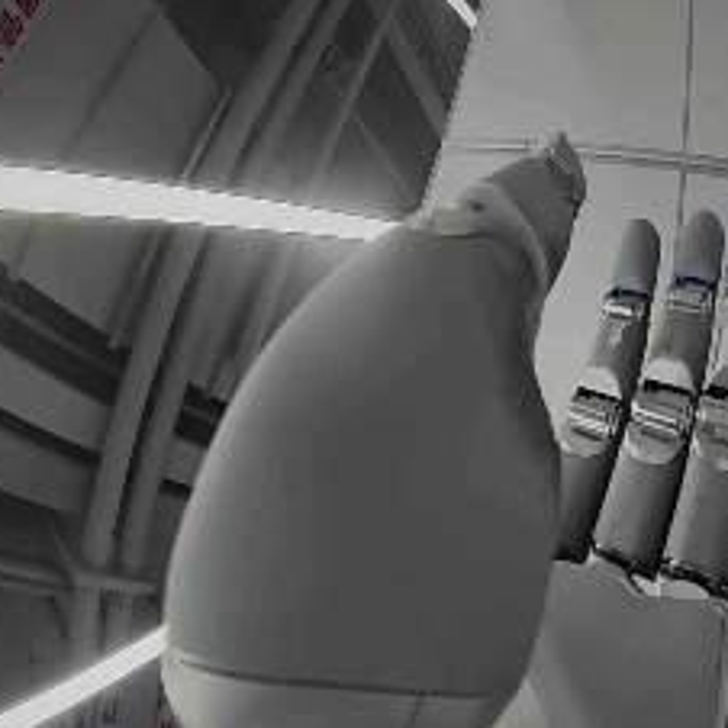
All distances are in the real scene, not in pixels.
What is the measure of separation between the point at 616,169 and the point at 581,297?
33.0cm

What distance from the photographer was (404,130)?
3.401 m

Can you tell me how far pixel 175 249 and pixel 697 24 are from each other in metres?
2.146

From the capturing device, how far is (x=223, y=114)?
7.132ft

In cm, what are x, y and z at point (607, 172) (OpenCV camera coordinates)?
(65.0, -42.4, 101.1)

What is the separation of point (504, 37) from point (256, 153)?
1.339 metres

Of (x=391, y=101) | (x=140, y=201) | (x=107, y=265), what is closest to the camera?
(x=140, y=201)

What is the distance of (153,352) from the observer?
187.0 centimetres

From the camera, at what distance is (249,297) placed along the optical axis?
2481 millimetres

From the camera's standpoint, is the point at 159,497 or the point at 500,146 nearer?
the point at 500,146

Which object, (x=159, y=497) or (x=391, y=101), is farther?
(x=391, y=101)

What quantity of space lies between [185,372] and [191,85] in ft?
3.653

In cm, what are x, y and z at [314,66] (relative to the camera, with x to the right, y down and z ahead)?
(-33.7, -128.4, 221.3)

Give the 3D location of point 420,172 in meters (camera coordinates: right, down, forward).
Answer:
(0.448, -1.322, 3.602)

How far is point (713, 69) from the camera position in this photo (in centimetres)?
85.3

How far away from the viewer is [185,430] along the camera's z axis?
7.844 ft

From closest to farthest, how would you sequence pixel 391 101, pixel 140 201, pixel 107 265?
pixel 140 201 → pixel 107 265 → pixel 391 101

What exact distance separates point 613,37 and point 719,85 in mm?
386

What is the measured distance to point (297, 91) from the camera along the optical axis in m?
2.202

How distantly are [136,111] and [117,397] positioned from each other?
3.319ft

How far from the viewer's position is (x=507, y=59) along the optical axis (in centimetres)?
131.1

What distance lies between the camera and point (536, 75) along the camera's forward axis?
122.3cm
